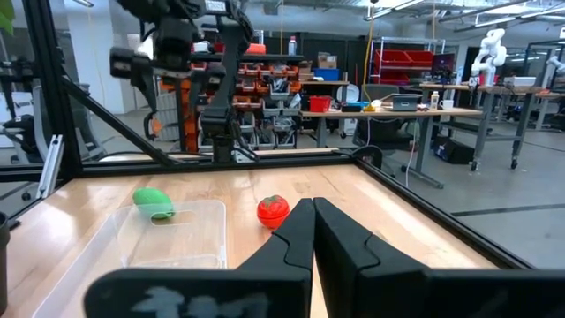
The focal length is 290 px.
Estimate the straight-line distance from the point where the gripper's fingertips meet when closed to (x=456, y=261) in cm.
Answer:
37.9

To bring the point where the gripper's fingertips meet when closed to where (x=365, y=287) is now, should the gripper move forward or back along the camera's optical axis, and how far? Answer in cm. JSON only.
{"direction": "back", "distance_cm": 5.4}

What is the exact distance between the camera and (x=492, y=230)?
186.7 cm

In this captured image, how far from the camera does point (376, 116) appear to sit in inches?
85.67

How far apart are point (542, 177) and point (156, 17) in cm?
359.9

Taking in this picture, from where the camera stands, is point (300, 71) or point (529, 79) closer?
point (300, 71)

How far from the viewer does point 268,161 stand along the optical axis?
2.418 feet

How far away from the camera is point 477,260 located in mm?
391

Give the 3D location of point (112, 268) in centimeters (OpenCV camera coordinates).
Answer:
(-22.3, 14.0, 36.8)

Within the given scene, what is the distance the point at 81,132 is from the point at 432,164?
3374 millimetres

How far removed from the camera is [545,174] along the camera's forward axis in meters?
2.842

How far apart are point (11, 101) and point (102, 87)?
1654 mm

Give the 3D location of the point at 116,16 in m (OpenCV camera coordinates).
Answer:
(-2.632, -2.255, 4.441)

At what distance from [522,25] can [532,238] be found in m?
4.377

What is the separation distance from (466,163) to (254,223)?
131.97 inches

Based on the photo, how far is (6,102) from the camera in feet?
9.617

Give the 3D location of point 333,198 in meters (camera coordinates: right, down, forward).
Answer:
(0.097, 0.076, 0.569)

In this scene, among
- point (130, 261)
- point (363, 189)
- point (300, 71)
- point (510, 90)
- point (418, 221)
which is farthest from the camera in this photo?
point (510, 90)

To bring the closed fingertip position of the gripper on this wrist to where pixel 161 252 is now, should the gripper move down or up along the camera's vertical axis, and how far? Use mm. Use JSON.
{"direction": "down", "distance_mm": 111}

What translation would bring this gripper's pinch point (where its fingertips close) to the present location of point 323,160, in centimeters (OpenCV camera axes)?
(9.4, -1.8, 65.4)

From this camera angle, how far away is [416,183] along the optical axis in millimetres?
2606

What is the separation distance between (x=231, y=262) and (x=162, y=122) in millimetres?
2330

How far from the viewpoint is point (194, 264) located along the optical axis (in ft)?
1.237

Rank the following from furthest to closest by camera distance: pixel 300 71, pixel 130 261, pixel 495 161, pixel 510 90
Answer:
pixel 495 161 → pixel 510 90 → pixel 300 71 → pixel 130 261

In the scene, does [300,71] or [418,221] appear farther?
[300,71]

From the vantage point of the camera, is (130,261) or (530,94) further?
(530,94)

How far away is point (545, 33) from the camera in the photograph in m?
4.500
